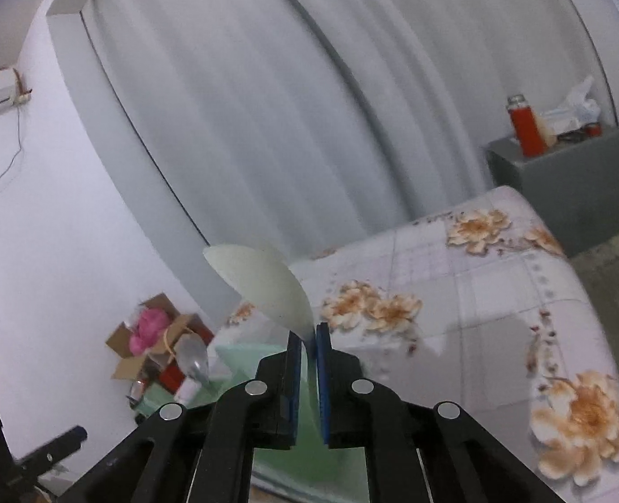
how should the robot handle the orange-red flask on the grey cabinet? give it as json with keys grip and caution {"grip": "close around the middle of the body and keep it upright", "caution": "move slowly in case there's liquid inside"}
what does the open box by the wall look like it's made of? it looks like it's made of brown cardboard.
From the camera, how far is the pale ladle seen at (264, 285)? 105 millimetres
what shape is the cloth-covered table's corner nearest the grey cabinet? rounded
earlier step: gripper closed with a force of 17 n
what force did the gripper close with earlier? 17 n
